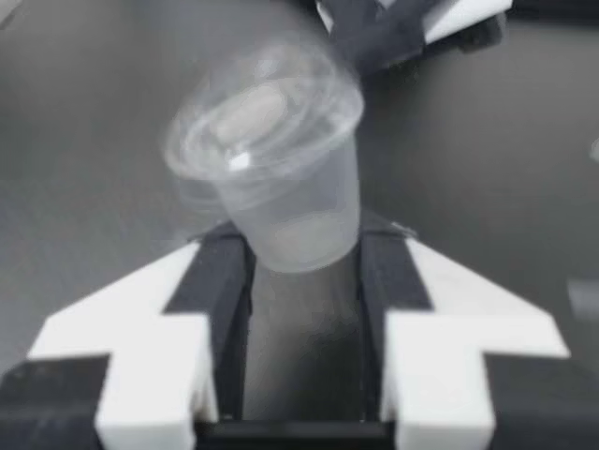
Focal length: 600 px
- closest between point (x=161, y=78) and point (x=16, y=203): point (x=16, y=203)
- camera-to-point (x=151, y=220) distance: 331 millimetres
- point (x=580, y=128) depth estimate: 404 millimetres
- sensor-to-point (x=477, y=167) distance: 372 millimetres
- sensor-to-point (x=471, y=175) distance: 366 millimetres
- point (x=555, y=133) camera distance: 398 millimetres
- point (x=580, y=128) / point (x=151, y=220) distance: 290 millimetres
